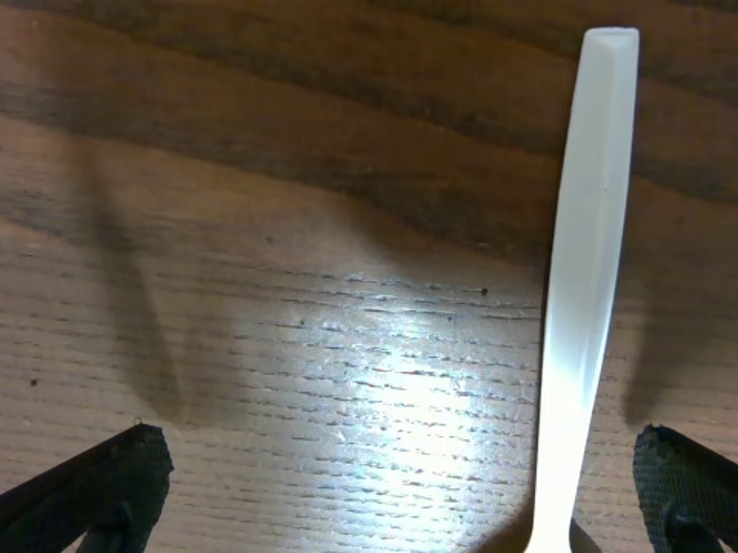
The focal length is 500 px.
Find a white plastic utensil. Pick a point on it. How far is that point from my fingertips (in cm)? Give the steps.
Where the fingertips would meet: pixel (390, 454), depth ~ 9.5 cm
White plastic utensil: pixel (601, 114), depth ~ 7.8 cm
Ahead = object depth - fingertip depth = 7.8 - 9.5 = -1.7 cm
Right of the fingertips ~ 3.3 cm
Down from the fingertips ~ -5.9 cm
Total distance = sqrt(ahead**2 + right**2 + down**2) = sqrt((-1.7)**2 + 3.3**2 + (-5.9)**2) = 7.0 cm
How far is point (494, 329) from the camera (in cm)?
9.4
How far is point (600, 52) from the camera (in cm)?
7.5
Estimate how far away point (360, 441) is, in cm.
10.5
